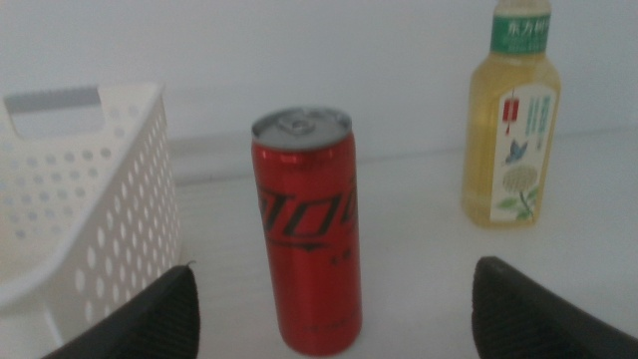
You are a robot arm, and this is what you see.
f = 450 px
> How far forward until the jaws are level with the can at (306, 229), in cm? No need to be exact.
11cm
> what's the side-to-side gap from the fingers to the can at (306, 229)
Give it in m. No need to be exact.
0.01m to the left
